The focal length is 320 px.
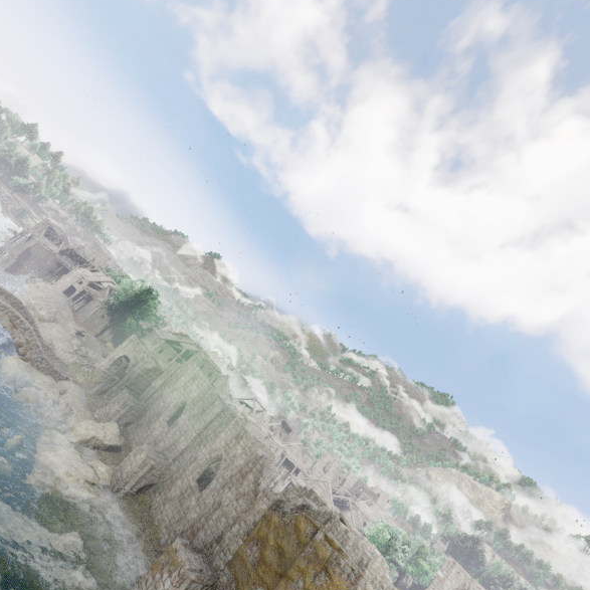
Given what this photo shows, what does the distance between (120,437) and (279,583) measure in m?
19.2

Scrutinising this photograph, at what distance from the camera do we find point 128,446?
31.2 meters

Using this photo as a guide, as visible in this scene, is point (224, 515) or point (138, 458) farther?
point (138, 458)

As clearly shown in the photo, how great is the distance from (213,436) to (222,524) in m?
7.07

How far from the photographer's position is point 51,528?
19076mm

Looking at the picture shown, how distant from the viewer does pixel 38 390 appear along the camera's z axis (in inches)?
1164

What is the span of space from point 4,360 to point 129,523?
65.2 feet

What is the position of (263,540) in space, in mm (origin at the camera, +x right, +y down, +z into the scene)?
(-2102, 16099, 20770)

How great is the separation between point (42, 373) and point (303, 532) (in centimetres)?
3013

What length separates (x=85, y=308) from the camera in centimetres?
6397

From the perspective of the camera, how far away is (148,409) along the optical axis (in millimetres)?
34216

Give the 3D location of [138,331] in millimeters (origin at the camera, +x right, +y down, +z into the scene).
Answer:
(-28720, 6727, 57479)

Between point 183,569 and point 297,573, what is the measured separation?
6.69 m

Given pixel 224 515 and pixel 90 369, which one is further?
pixel 90 369

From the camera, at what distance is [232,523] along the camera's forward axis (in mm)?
22434

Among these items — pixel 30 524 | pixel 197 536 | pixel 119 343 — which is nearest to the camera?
pixel 30 524

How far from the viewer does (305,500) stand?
2553cm

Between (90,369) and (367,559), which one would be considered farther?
(90,369)

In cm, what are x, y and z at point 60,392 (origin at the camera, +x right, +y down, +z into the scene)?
(-2423, 1013, 3217)

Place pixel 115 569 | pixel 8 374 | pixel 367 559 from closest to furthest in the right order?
pixel 115 569
pixel 367 559
pixel 8 374

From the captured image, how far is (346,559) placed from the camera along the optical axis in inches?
728

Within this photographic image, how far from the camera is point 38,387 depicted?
100 ft

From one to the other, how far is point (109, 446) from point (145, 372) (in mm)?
11299
